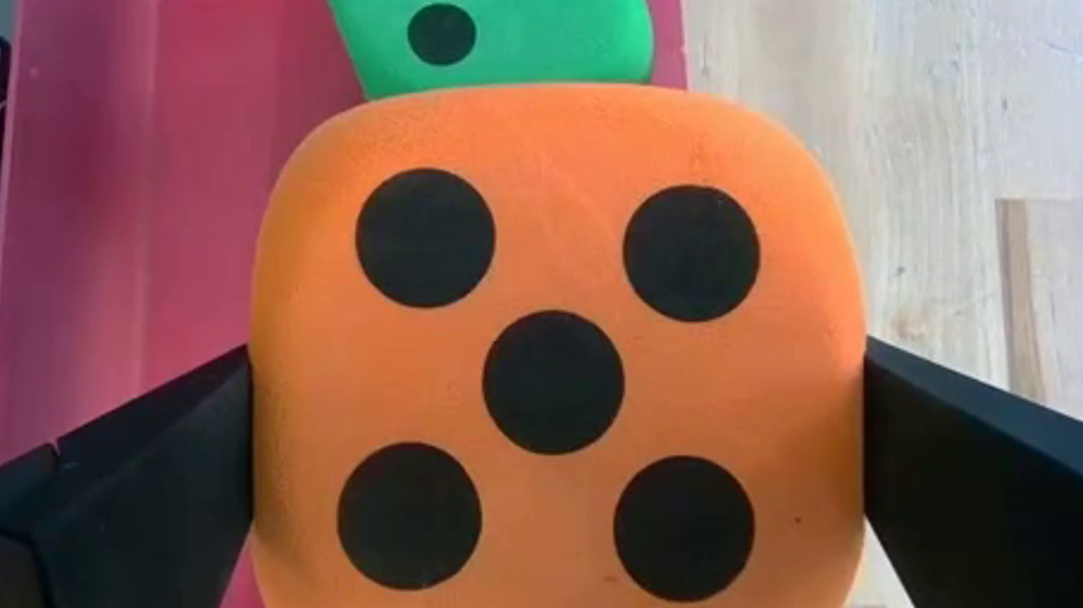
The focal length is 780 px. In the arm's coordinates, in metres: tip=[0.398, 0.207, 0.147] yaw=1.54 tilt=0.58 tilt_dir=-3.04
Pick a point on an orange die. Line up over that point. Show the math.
Orange die: at (549, 451)
Where the gripper would land: (570, 384)
Error right in the picture ≈ -0.003 m
Error up in the picture ≈ -0.009 m
Picture right, in the arm's axes = (cos(yaw), sin(yaw)) = (cos(1.54), sin(1.54)) = (0.031, 1.000)
Picture up, in the arm's axes = (-sin(yaw), cos(yaw)) = (-1.000, 0.031)
Move = error right * picture right + error up * picture up = -0.003 * (0.031, 1.000) + (-0.009) * (-1.000, 0.031) = (0.009, -0.003) m
Target = tip + move = (0.398, 0.207) + (0.009, -0.003) = (0.407, 0.204) m
Length of the move = sqrt(0.009^2 + (-0.003)^2) = 0.009 m
Lined up before moving (within 0.02 m)? 0.009 < 0.02, so yes
